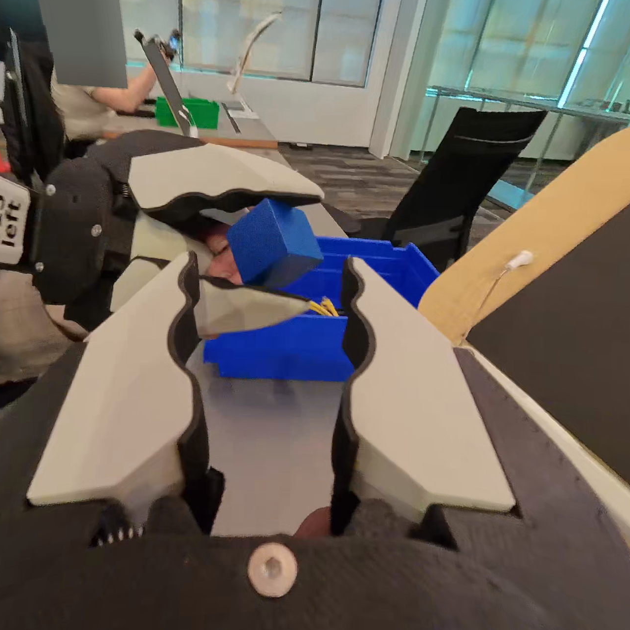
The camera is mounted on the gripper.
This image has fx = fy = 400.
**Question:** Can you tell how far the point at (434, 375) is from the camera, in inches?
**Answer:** The depth is 3.5 inches.

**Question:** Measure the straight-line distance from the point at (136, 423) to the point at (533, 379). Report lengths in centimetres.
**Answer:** Around 23.6 centimetres, point to point.

